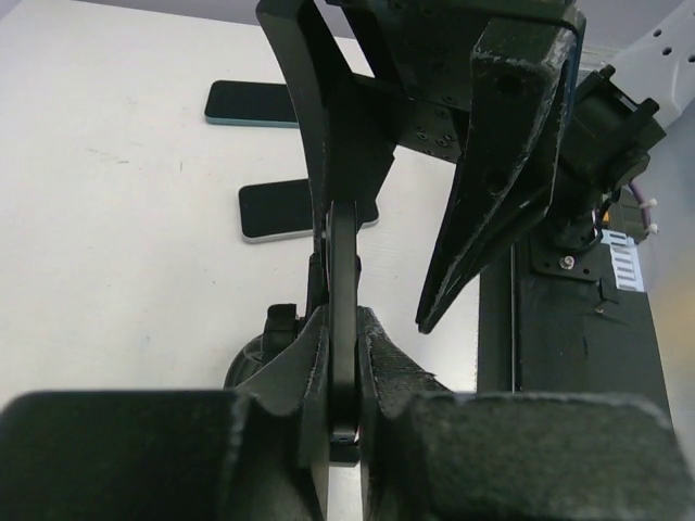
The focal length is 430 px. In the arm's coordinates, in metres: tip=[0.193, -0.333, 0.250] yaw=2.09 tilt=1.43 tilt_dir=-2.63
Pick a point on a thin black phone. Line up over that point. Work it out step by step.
Thin black phone: at (276, 208)
Going straight down, the gripper lands at: (345, 316)
Gap right in the image ≈ -0.068 m
Gap up in the image ≈ 0.226 m
Image right, in the arm's axes = (cos(yaw), sin(yaw)) = (cos(2.09), sin(2.09)) = (-0.496, 0.868)
Image up, in the arm's axes = (-sin(yaw), cos(yaw)) = (-0.868, -0.496)
Move = gap right × image right + gap up × image up = -0.068 × (-0.496, 0.868) + 0.226 × (-0.868, -0.496) = (-0.162, -0.171) m
Goal = tip + move = (0.193, -0.333) + (-0.162, -0.171) = (0.031, -0.504) m
Distance to move = √((-0.162)² + (-0.171)²) = 0.236 m
Already lined up (within 0.02 m)? 0.236 ≥ 0.02, so no
